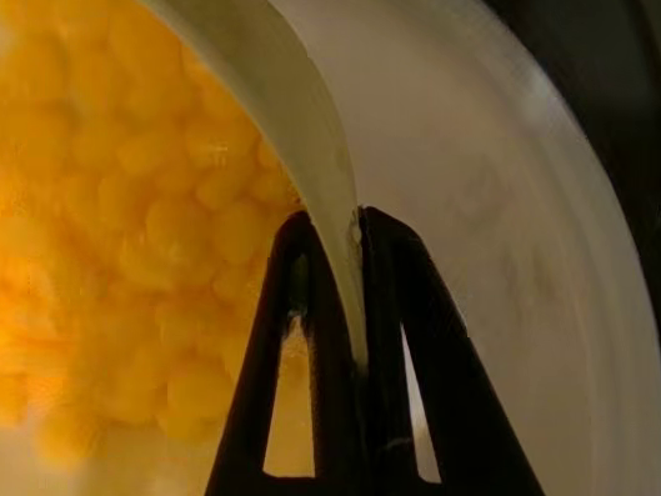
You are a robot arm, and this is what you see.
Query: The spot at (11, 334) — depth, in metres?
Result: About 0.184 m
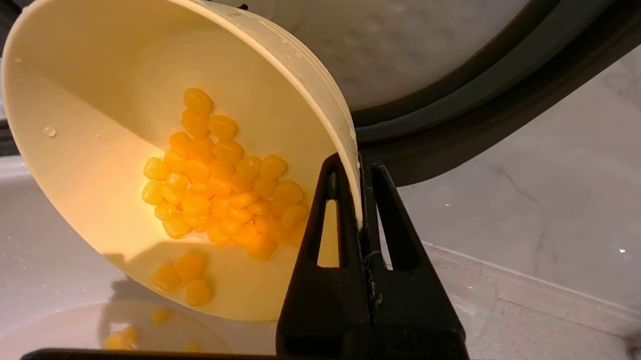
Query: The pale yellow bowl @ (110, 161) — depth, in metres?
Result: About 0.187 m
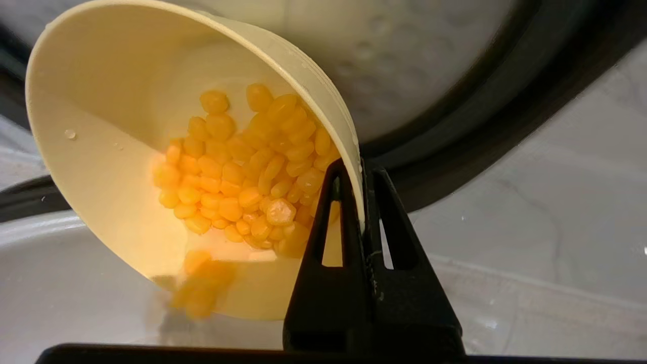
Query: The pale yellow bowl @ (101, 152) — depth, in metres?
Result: About 0.170 m
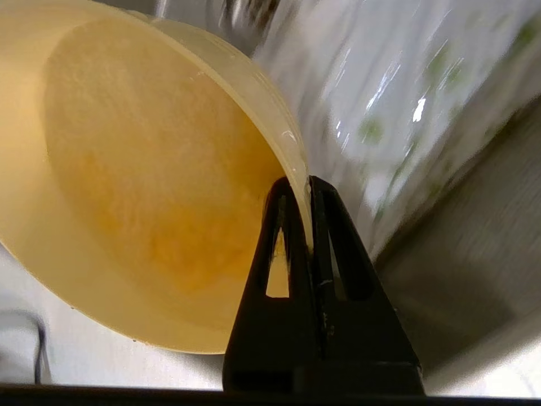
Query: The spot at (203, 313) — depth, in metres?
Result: About 0.188 m
